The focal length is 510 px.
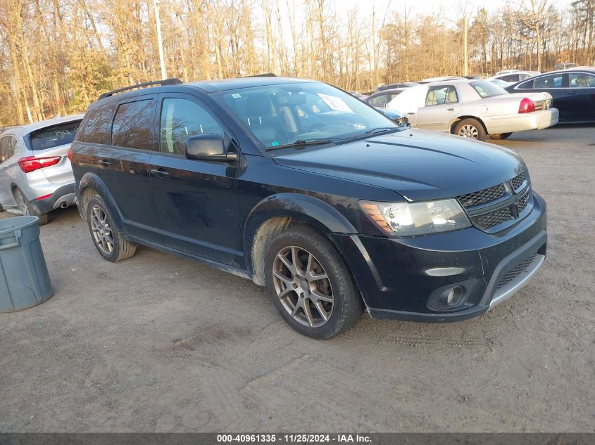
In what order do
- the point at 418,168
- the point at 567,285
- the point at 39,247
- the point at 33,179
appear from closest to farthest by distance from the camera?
1. the point at 418,168
2. the point at 567,285
3. the point at 39,247
4. the point at 33,179

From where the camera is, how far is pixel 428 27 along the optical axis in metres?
35.7

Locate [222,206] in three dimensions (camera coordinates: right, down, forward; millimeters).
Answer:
(-580, -125, 3967)

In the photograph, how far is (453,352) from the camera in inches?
130

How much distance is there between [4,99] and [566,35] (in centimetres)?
4209

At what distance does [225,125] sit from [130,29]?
943 inches

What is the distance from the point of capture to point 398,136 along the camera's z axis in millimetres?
4082

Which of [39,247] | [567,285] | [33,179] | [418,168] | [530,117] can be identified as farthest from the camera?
[530,117]

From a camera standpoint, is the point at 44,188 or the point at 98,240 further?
the point at 44,188

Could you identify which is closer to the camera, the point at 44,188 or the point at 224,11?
the point at 44,188

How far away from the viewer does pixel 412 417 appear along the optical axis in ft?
8.90

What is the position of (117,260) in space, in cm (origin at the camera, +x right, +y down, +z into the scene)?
(-201, 42, 574)

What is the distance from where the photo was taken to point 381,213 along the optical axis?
2998 mm

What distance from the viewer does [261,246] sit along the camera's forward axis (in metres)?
3.83

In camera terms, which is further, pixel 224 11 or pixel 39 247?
pixel 224 11

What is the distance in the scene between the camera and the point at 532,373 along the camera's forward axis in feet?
9.79

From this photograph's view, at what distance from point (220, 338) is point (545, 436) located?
219 centimetres

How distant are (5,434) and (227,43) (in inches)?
1028

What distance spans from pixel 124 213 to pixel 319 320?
2634 millimetres

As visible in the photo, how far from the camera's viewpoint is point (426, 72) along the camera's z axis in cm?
3641

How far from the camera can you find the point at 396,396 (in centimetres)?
291

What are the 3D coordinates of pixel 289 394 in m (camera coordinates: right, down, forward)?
(-0.05, 1.01, 3.03)

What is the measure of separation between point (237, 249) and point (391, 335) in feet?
4.33
